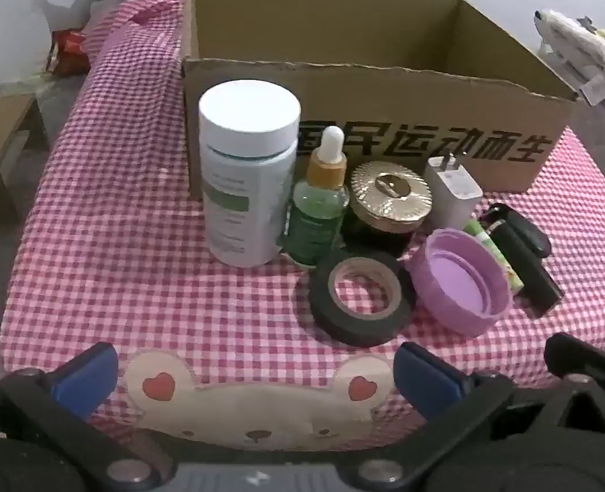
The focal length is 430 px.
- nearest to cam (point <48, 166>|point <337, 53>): point <48, 166>
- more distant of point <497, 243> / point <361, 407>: point <497, 243>
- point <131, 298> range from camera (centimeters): 24.0
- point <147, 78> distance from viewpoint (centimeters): 40.3
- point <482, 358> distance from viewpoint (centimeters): 24.8
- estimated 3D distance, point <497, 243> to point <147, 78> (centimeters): 37.1
